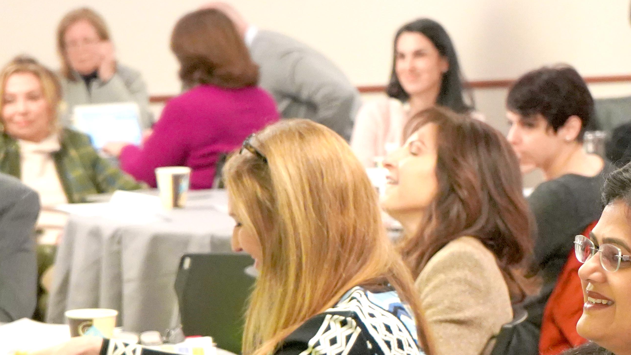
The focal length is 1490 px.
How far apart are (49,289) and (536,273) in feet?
7.03

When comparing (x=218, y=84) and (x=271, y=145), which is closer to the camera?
(x=271, y=145)

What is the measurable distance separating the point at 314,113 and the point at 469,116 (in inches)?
127

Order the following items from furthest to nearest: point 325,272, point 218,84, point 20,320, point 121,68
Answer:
1. point 121,68
2. point 218,84
3. point 20,320
4. point 325,272

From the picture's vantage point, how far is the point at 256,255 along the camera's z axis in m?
2.50

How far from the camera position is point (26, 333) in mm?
3083

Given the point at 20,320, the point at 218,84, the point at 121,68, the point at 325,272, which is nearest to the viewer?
the point at 325,272

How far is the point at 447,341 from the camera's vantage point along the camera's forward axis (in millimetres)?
3502

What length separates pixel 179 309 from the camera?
3983 millimetres

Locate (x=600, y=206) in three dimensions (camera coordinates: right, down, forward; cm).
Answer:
(80, 8, 416)

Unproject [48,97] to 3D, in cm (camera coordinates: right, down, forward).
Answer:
(-102, -30, 586)

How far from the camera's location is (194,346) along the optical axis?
3.06m

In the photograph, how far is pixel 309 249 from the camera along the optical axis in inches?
95.9

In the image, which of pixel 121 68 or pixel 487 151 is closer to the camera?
pixel 487 151

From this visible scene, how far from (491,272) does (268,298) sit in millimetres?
1133

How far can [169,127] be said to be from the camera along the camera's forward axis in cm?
581

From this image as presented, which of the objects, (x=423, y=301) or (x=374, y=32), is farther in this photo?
(x=374, y=32)

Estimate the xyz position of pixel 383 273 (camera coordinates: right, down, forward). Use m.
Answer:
(0.11, 0.16, 2.48)

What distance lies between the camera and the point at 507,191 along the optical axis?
353 cm

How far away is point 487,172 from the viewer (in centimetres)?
351

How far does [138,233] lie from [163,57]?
14.8 feet

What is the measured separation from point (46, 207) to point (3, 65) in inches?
131

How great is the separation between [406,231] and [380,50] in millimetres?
6172
